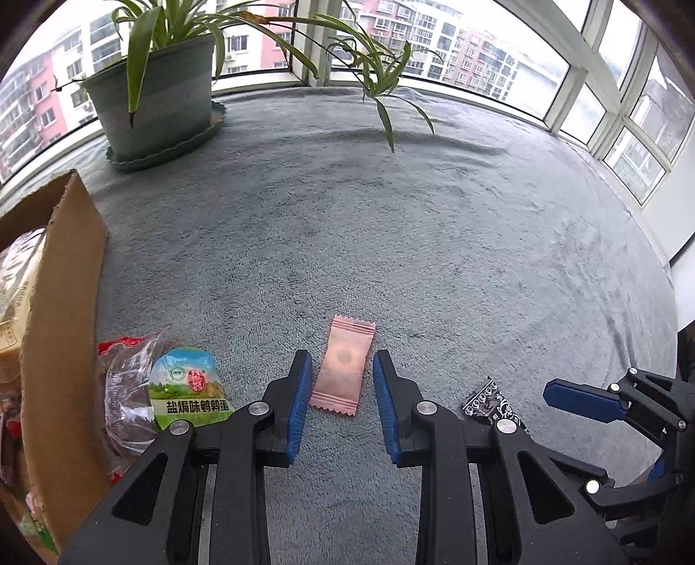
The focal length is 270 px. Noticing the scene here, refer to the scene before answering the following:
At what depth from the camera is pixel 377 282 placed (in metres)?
0.156

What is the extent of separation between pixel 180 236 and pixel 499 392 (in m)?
0.222

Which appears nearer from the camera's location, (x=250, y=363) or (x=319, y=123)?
(x=250, y=363)

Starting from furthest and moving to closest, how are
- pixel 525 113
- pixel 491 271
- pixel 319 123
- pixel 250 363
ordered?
pixel 525 113, pixel 319 123, pixel 491 271, pixel 250 363

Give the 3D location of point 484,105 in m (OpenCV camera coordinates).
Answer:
(0.351, -0.454, 0.478)

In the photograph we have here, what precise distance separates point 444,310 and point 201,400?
0.454ft

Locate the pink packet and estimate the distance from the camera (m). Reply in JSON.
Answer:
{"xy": [343, 370], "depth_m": 0.125}

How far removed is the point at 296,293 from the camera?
14.5cm

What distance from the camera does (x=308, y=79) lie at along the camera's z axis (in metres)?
0.325

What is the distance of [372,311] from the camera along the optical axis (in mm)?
145

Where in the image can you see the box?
[65,304]

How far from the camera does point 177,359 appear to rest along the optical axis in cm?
9.5

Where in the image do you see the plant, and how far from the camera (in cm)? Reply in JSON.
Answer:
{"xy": [152, 100], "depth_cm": 13.8}

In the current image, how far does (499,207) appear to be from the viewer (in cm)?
22.9

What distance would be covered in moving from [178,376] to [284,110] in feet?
1.035

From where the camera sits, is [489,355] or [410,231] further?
[410,231]

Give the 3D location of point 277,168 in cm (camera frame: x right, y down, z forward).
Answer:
(-5.4, -10.0, 20.2)

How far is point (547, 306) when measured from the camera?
0.561 feet

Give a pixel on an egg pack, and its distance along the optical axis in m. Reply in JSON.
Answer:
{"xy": [189, 387], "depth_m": 0.092}

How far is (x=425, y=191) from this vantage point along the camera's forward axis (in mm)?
214

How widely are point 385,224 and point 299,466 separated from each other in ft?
0.521
